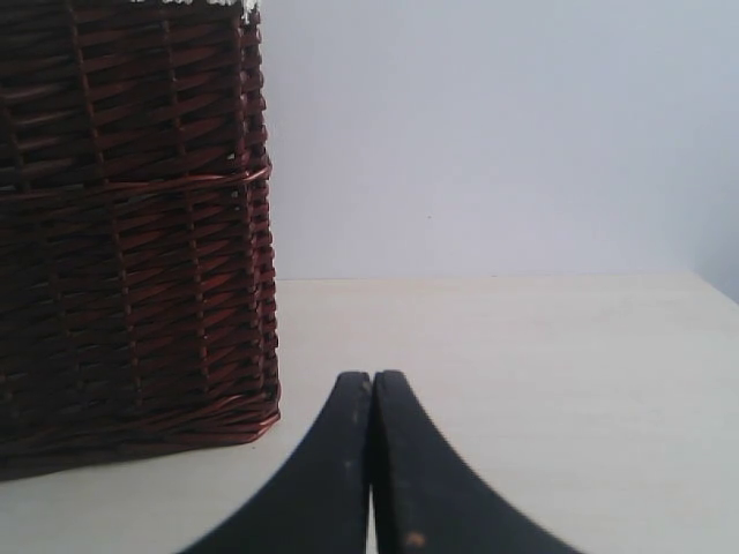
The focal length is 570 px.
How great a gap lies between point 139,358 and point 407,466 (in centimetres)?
32.0

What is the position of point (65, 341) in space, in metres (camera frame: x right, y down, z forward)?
(-0.182, 0.051, 0.345)

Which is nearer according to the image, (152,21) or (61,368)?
(152,21)

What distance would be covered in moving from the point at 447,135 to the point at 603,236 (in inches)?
8.70

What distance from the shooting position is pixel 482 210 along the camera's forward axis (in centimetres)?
64.7

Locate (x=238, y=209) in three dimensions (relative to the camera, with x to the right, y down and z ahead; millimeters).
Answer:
(-78, -28, 343)

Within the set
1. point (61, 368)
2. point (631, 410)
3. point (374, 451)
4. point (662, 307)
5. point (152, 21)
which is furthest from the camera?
point (662, 307)

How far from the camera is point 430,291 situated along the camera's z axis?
0.647m

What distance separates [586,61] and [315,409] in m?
0.432

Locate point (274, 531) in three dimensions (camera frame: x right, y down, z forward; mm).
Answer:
(-10, 31, 64)

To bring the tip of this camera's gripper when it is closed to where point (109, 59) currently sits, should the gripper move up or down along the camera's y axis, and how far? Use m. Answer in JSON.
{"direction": "up", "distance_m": 0.131}

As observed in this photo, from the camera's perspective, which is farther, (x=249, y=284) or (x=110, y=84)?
(x=249, y=284)

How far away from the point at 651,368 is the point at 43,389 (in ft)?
1.560

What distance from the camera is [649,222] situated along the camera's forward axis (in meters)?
0.655

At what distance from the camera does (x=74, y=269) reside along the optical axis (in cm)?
32.9

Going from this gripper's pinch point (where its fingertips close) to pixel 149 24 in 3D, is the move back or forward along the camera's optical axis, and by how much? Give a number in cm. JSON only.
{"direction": "forward", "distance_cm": 16.5}

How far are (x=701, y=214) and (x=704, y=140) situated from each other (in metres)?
0.086

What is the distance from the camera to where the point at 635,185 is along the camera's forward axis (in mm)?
636

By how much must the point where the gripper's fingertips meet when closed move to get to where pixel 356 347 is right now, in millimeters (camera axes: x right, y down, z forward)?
(-12, 54, 420)

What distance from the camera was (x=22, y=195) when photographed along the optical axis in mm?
301

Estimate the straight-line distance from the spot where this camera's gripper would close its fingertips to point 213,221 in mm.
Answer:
248

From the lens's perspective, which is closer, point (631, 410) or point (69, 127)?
point (69, 127)

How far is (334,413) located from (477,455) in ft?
1.120

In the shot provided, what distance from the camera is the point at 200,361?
37.4cm

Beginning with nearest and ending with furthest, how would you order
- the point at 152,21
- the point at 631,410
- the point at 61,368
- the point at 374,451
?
1. the point at 374,451
2. the point at 152,21
3. the point at 61,368
4. the point at 631,410

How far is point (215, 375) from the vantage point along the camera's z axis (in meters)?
0.384

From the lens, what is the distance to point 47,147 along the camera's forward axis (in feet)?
0.964
